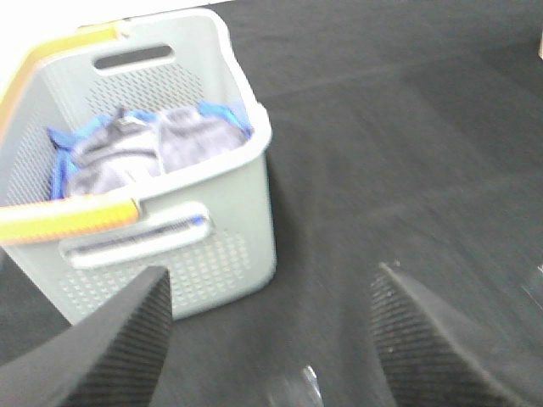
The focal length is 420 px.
the grey perforated basket @ (230, 230) left/right of gripper: Left.
L/R of the slate-grey towel @ (145, 153) w.r.t. gripper: Left.
forward TCP travel left to the slate-grey towel @ (145, 153): 0.36 metres.
fingertips to the grey perforated basket @ (230, 230) along approach axis: 0.24 metres.
